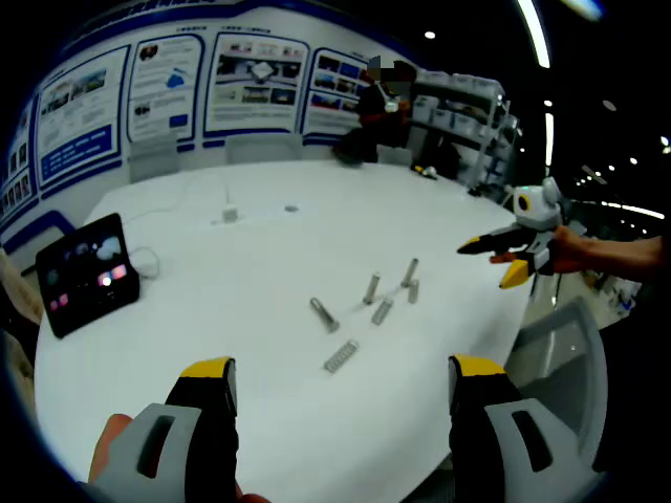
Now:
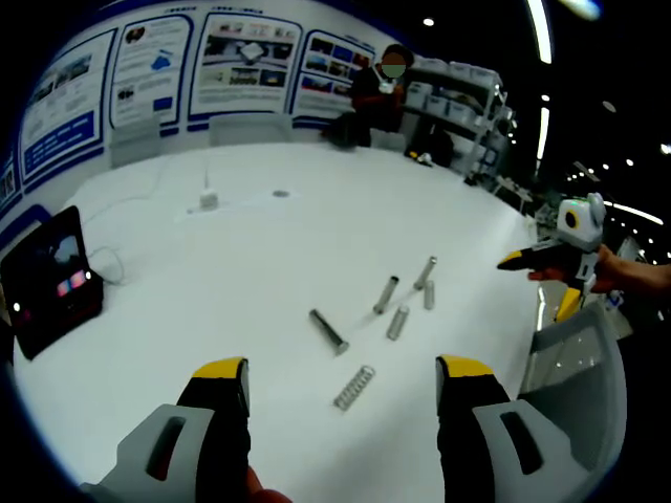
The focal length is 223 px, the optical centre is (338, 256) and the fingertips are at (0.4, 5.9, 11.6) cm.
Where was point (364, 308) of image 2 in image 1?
[356, 300]
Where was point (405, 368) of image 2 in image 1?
[387, 347]
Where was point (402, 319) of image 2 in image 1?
[386, 308]
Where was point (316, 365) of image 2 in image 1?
[310, 340]
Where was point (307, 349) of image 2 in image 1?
[306, 327]
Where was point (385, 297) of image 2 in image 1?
[370, 290]
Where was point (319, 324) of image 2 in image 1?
[317, 308]
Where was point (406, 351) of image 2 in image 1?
[389, 333]
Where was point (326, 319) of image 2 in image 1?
[323, 305]
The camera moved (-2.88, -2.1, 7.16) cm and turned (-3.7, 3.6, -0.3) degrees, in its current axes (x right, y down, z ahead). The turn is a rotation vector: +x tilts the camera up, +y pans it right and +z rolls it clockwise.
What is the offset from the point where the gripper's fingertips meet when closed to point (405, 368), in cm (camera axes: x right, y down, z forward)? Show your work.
Same point in image 1: (387, 347)
Lens distortion: too large to triangulate
Depth ≈ 21.8 cm
Right of the camera ≈ 7.4 cm
Down from the camera ≈ 12.4 cm
From the fingertips = (right, down, depth) - fingertips = (7.4, 12.4, 21.8) - (0.4, 5.9, 11.6) = (7.0, 6.5, 10.2) cm
If I closed now, would that point be between the fingertips? no
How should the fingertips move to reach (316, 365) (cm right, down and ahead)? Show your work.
Same point in image 1: (310, 340)
Lens distortion: too large to triangulate
Depth ≈ 20.4 cm
Right of the camera ≈ -2.3 cm
Down from the camera ≈ 10.9 cm
From the fingertips = (right, down, depth) - fingertips = (-2.3, 10.9, 20.4) - (0.4, 5.9, 11.6) = (-2.7, 5.0, 8.8) cm
If I closed now, would that point be between the fingertips? no
